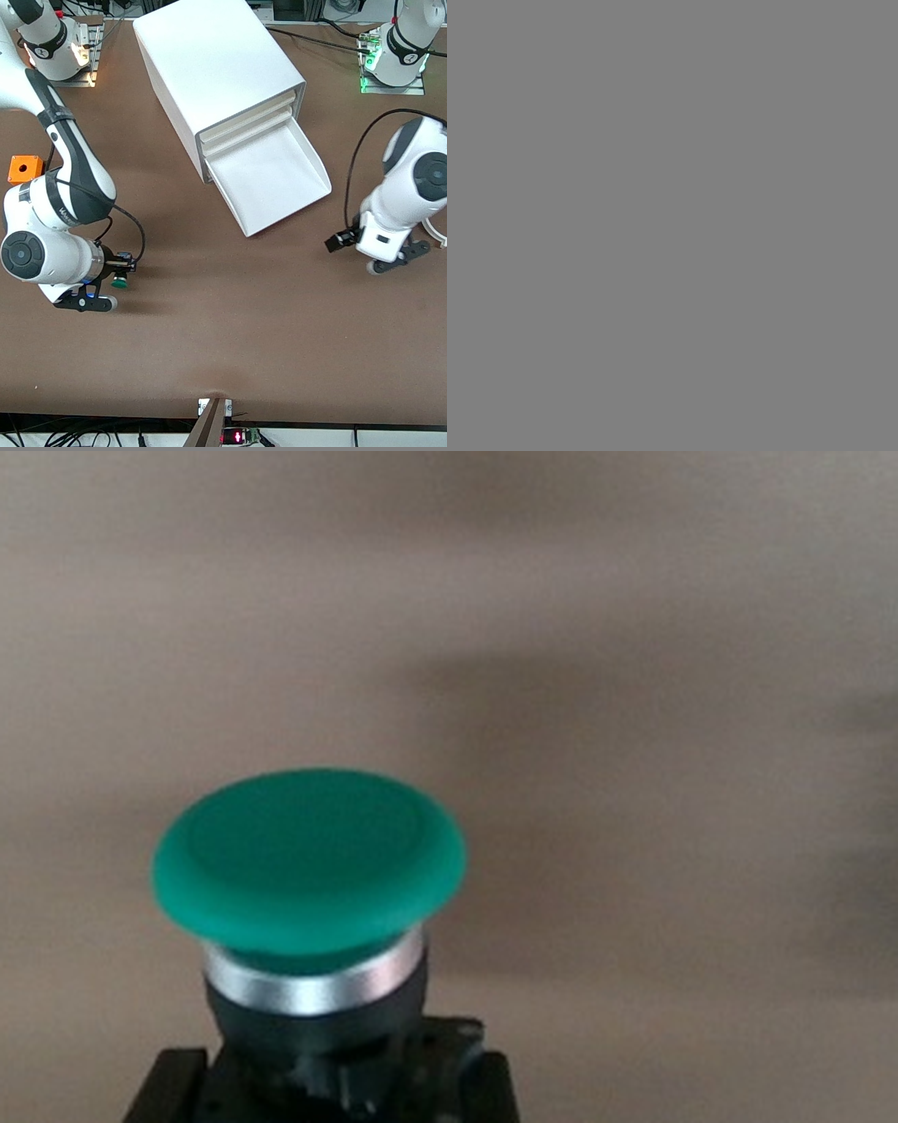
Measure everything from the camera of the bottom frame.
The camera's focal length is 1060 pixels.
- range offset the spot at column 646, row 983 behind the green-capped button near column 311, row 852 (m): 0.144
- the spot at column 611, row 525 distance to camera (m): 0.235
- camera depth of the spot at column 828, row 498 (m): 0.228
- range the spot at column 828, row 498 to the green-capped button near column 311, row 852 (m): 0.156
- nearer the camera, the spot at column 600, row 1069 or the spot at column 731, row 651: spot at column 731, row 651
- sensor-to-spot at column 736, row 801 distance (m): 0.255
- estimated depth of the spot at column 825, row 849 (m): 0.258
